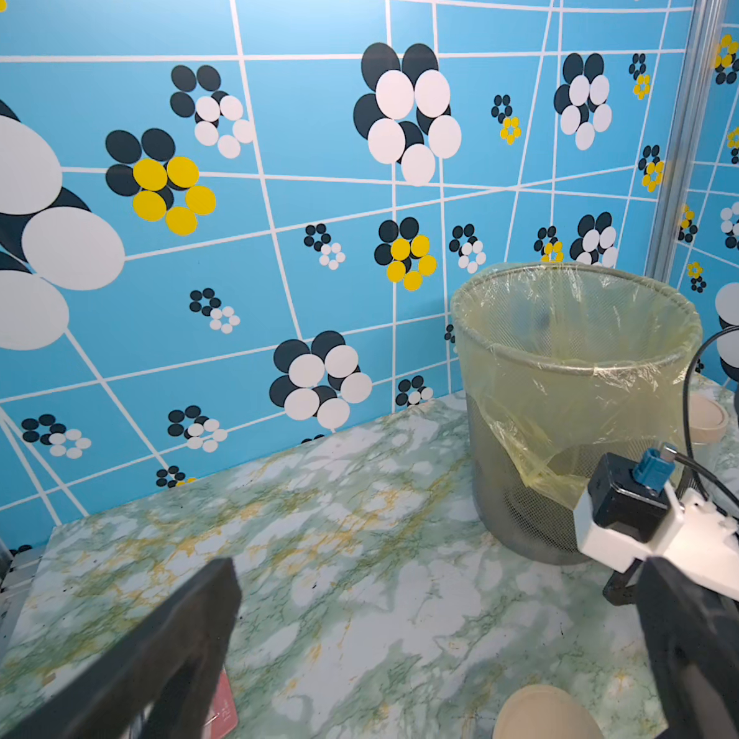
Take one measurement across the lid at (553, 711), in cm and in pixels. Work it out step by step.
True size ≈ 6.4 cm
Opposite edges: (500, 711), (588, 711)
Size in the image = 588 - 500 = 88 px
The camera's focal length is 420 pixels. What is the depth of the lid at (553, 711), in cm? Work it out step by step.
Depth = focal length × true size / size in the image = 420 × 6.4 / 88 = 30.5 cm
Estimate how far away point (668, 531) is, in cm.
20.7
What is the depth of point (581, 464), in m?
0.40
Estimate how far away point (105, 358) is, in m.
0.55
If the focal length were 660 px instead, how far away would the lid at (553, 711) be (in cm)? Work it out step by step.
Depth = focal length × true size / size in the image = 660 × 6.4 / 88 = 48.0 cm
